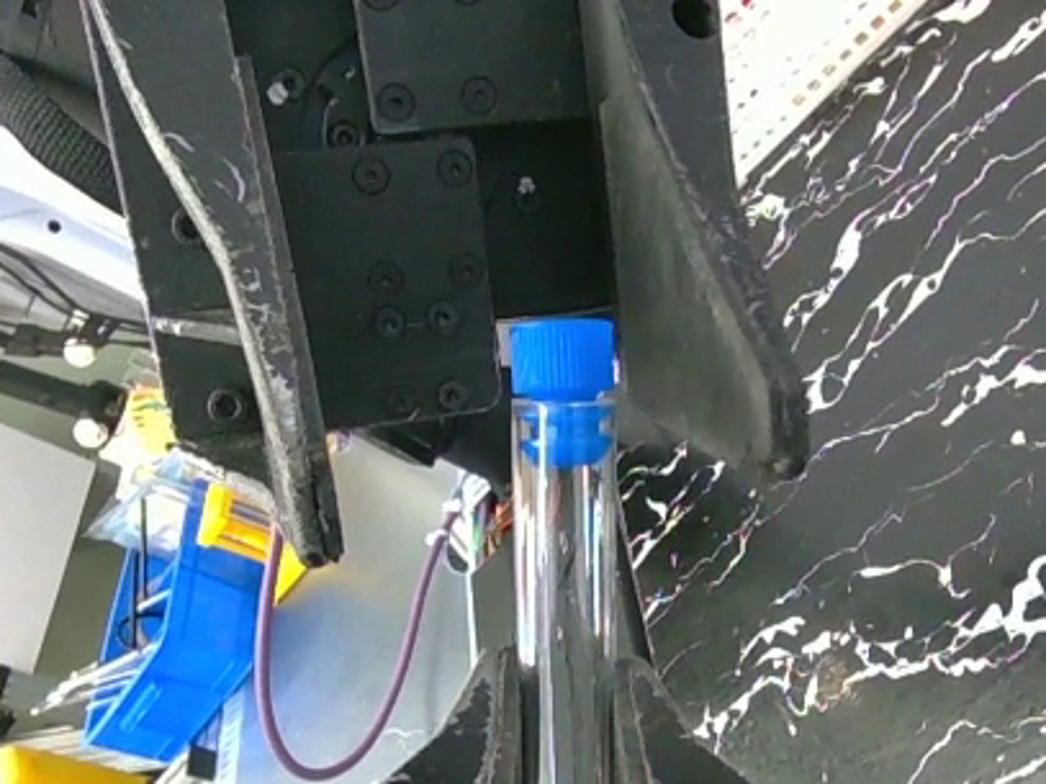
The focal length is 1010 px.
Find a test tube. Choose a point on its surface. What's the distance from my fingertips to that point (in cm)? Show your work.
Where the fingertips would meet: pixel (571, 667), depth ≈ 14.9 cm
Test tube: pixel (564, 530), depth ≈ 12.0 cm
Forward = object depth - fingertip depth = 12.0 - 14.9 = -2.9 cm
Right of the fingertips ≈ 0.0 cm
Down from the fingertips ≈ -2.0 cm
Distance = √(forward² + right² + down²) = √((-2.9)² + 0.0² + (-2.0)²) = 3.5 cm
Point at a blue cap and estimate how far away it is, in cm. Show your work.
Location: (558, 356)
Edges: (512, 361), (612, 361)
Span in pixels = 612 - 512 = 100 px
Physical span ≈ 1.2 cm
Distance from the camera = focal length × physical span / span in pixels = 1010 × 1.2 / 100 = 12.1 cm
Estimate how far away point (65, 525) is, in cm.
260.1
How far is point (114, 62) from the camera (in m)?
0.140
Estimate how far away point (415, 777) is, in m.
0.093
